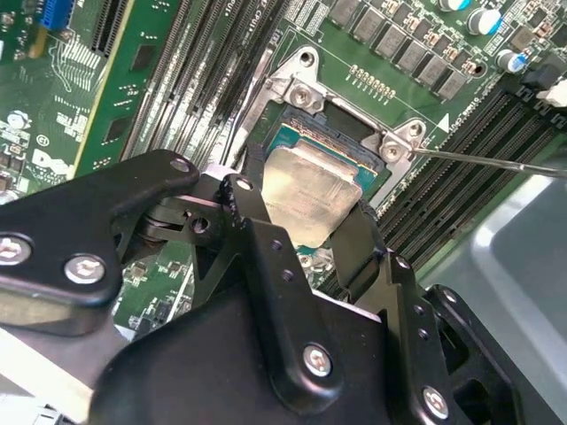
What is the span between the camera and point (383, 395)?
71 mm

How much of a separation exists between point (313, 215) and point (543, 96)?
0.100 metres

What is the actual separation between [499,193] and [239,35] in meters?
0.139

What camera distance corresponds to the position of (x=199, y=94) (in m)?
0.142

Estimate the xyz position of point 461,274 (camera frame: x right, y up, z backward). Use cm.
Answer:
(9.1, -3.2, -17.8)

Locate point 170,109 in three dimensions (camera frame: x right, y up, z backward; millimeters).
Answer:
(-46, 42, -145)

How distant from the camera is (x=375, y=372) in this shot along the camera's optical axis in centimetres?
7.5

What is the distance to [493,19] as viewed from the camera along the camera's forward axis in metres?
0.122

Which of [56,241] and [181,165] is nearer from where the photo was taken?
[56,241]

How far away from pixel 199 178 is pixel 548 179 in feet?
0.519

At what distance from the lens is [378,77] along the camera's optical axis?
140mm

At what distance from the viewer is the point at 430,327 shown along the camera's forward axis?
0.293 feet

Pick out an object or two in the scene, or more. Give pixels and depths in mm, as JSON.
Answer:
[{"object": "socket", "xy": [333, 133], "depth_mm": 149}]

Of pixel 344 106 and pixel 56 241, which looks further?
pixel 344 106

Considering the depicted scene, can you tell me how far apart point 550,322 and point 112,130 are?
18.1 cm

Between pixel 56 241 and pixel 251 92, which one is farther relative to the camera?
pixel 251 92

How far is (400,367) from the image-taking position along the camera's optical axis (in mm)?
73

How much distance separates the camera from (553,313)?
0.437 feet
